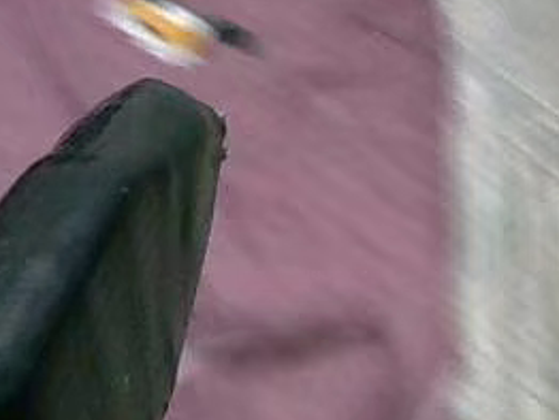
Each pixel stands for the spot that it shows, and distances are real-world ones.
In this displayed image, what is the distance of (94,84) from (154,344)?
0.61 m

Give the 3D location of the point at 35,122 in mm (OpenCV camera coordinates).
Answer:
(-162, -61, 625)

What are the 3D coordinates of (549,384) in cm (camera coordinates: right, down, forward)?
(17.9, 11.7, 57.9)

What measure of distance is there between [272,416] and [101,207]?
367 millimetres

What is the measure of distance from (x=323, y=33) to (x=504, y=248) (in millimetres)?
272

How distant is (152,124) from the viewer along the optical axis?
8.5 cm

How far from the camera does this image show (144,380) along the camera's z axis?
0.09m

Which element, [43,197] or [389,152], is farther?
[389,152]

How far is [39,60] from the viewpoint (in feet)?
2.22

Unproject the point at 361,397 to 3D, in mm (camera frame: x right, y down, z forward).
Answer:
(42, 92, 449)

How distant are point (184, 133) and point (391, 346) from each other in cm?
41.4

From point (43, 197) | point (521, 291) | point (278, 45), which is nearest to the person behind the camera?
point (43, 197)

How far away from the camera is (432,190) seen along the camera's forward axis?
65.6 cm

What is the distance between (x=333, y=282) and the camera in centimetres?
56.7

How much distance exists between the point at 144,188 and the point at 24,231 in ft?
0.04

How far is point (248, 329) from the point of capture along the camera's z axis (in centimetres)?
44.7

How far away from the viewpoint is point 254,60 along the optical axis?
74.6 cm

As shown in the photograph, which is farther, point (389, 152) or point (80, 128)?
point (389, 152)

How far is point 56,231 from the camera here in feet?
0.23

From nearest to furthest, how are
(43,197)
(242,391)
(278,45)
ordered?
(43,197) → (242,391) → (278,45)

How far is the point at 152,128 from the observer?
8.4cm

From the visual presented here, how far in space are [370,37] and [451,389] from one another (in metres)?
0.39

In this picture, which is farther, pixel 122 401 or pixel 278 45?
pixel 278 45
